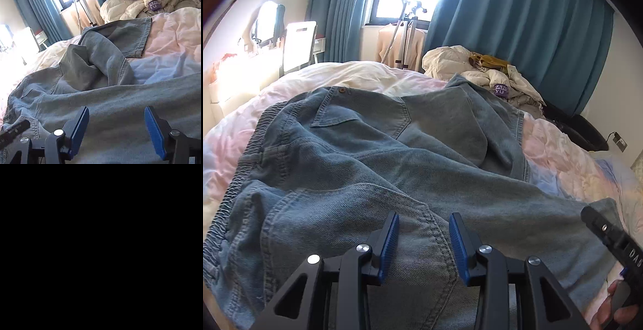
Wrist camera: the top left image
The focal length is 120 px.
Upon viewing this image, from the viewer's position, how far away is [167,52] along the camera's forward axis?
0.289 m

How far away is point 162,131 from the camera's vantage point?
75 mm

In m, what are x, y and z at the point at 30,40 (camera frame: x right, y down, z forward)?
(-0.855, -0.482, 1.261)

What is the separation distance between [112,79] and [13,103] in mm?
328

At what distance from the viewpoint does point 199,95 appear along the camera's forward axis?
0.151 metres

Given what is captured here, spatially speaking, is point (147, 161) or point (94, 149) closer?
point (147, 161)

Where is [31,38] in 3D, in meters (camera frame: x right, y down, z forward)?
(-0.855, -0.502, 1.265)

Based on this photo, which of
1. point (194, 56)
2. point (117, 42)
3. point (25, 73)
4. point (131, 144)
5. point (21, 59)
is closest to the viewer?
point (131, 144)

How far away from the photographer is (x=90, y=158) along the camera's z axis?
16.3cm

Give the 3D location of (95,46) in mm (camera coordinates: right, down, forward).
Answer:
(-15, -106, 360)

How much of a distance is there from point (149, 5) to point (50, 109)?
921mm

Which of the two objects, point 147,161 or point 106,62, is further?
point 106,62

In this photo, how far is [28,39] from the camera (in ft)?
4.038

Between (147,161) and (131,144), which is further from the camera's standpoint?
(131,144)

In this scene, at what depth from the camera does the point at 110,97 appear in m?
0.221

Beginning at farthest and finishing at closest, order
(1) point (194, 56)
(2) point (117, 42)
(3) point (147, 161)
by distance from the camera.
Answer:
(2) point (117, 42), (1) point (194, 56), (3) point (147, 161)

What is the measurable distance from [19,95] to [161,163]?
454mm

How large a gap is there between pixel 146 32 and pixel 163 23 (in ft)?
0.275

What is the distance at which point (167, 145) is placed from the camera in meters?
0.063

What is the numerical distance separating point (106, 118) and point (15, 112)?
28.0 cm

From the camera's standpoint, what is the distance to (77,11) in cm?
118.8

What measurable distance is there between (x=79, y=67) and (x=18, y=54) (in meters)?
1.181

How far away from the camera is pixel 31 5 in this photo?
4.740ft
